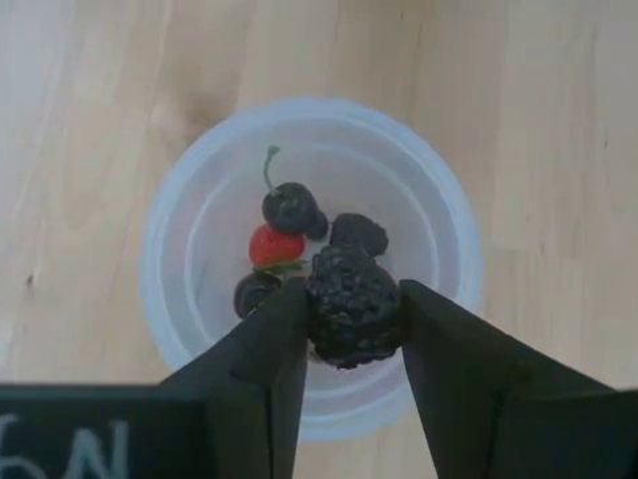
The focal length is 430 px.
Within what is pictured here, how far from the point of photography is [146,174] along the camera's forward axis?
223 mm

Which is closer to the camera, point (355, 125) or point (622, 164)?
point (355, 125)

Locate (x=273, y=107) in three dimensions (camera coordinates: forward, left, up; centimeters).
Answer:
(14.2, 1.5, 4.4)

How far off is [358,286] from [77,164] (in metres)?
0.194

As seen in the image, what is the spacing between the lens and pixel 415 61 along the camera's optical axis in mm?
233

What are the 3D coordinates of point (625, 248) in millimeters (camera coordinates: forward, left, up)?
(214, -151, -4)

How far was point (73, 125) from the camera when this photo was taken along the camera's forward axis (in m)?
0.229

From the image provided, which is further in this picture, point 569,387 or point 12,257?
point 12,257

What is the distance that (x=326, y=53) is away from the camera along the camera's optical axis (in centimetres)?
23.5

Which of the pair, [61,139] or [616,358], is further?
[61,139]

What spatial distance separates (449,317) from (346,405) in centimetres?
5.2

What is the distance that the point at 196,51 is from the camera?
236 millimetres

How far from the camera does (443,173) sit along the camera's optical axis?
0.141 metres

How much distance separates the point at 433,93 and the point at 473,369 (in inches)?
7.47

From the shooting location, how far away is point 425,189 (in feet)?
0.482

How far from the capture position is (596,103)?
22.8 centimetres

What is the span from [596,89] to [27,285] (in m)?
0.312
